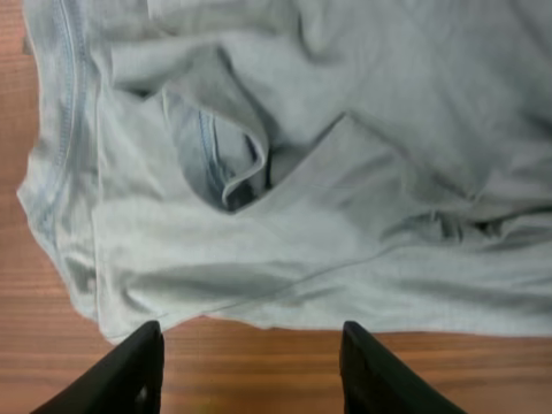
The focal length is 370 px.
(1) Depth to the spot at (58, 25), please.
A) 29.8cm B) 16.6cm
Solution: B
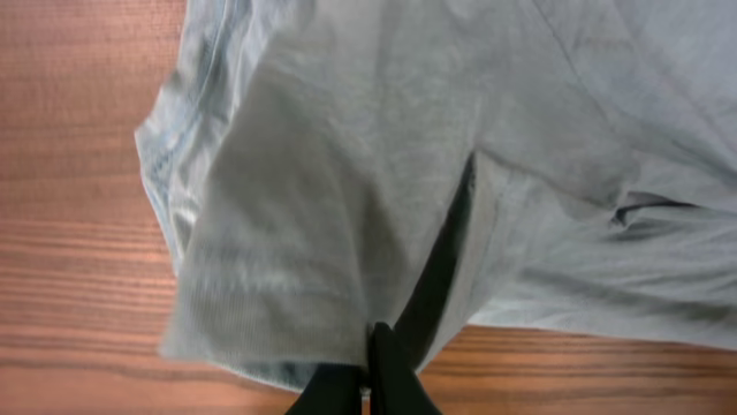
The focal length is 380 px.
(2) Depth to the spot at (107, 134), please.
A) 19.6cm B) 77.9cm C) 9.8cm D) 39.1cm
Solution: A
